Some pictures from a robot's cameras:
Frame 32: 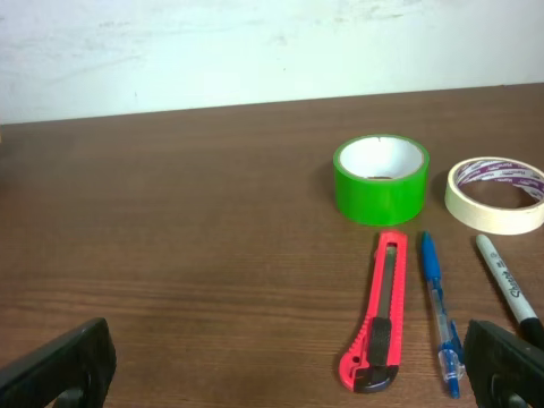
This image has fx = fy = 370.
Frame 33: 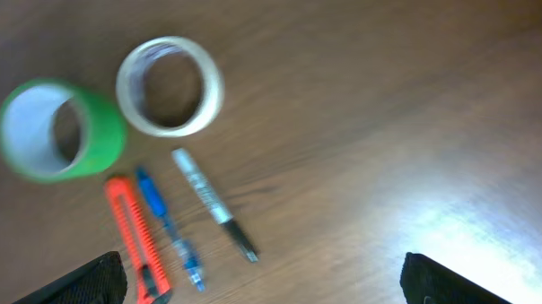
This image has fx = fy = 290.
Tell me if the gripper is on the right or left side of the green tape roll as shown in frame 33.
right
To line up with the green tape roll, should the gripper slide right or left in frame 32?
right
